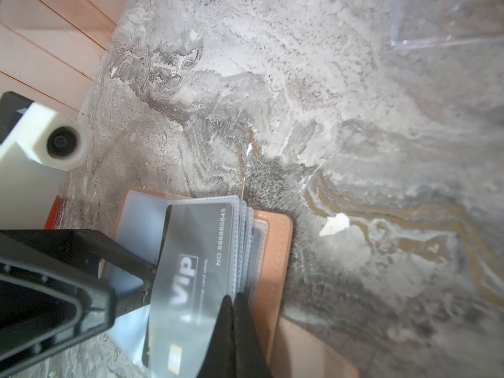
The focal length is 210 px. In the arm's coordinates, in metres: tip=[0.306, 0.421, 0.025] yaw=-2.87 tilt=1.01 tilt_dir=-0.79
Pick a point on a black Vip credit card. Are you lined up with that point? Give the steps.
Black Vip credit card: at (195, 272)
Where the gripper would land, going straight down: (246, 303)
Gap right in the image ≈ -0.025 m
Gap up in the image ≈ 0.013 m
Image right, in the arm's axes = (cos(yaw), sin(yaw)) = (cos(-2.87), sin(-2.87)) = (-0.963, -0.268)
Image up, in the arm's axes = (-sin(yaw), cos(yaw)) = (0.268, -0.963)
Move = gap right × image right + gap up × image up = -0.025 × (-0.963, -0.268) + 0.013 × (0.268, -0.963) = (0.028, -0.006) m
Goal = tip + move = (0.306, 0.421) + (0.028, -0.006) = (0.334, 0.415) m
Distance to move = √(0.028² + (-0.006)²) = 0.029 m
Lined up (within 0.02 m)? 0.029 ≥ 0.02, so no
